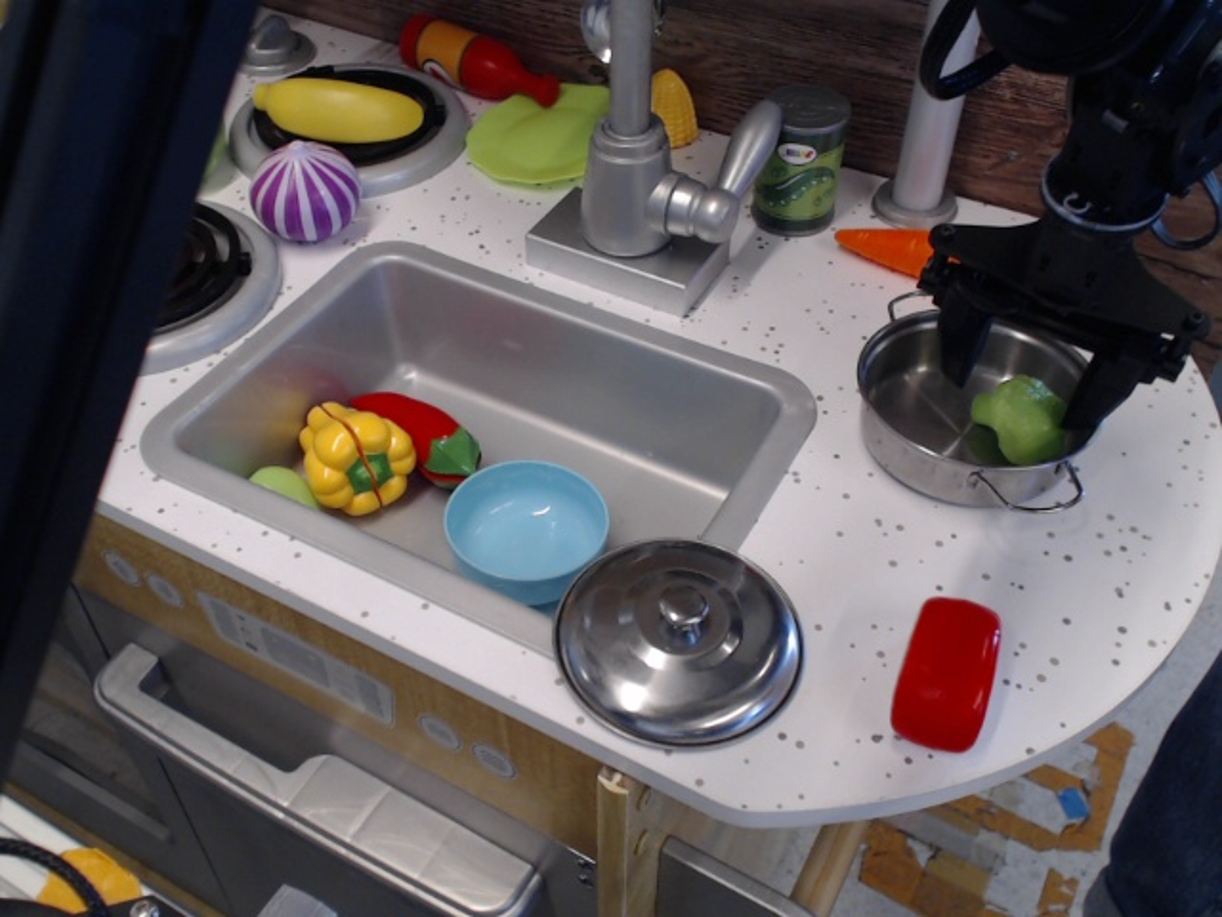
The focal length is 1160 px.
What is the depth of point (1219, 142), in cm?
36.7
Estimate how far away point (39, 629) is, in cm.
16.8
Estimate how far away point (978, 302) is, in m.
0.447
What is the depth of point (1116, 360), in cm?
42.9
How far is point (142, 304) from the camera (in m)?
0.151
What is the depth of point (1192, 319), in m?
0.415
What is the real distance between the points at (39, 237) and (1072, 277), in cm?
36.3
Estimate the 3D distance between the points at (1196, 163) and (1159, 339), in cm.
7.8
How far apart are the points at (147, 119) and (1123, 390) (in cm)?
38.7
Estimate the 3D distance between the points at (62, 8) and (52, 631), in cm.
8.8
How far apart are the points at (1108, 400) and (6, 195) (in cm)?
40.3
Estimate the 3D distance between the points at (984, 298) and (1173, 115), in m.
0.105
